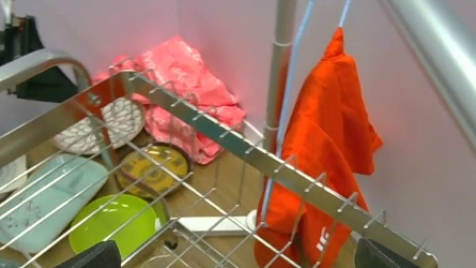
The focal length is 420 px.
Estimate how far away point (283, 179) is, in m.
0.372
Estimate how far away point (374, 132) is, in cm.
62.5
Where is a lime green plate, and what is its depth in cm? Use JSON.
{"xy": [126, 207], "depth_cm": 77.4}
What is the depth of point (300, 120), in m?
0.460
